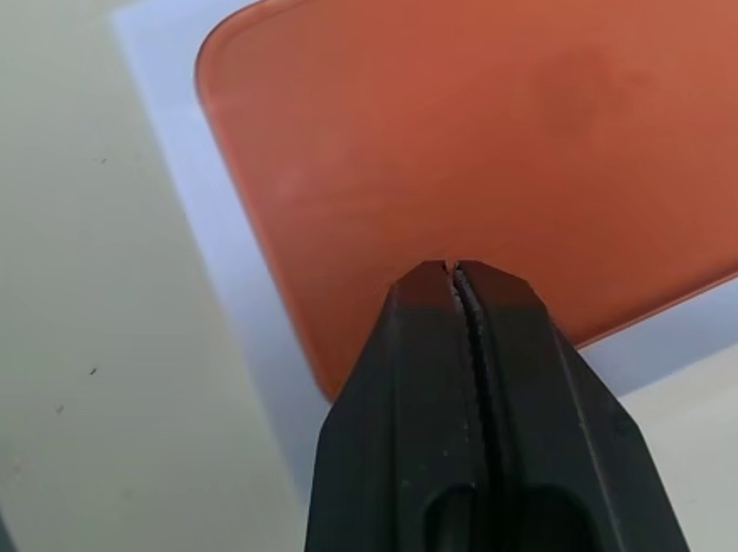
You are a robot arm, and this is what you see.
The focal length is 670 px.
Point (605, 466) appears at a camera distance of 6.1 cm.
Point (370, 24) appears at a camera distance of 10.6 cm.
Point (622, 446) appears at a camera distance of 6.3 cm.
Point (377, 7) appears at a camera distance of 10.6 cm.
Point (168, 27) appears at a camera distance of 11.2 cm.
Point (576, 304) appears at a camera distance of 9.8 cm.
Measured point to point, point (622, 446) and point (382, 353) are 2.6 cm apart.
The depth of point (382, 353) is 7.3 cm.
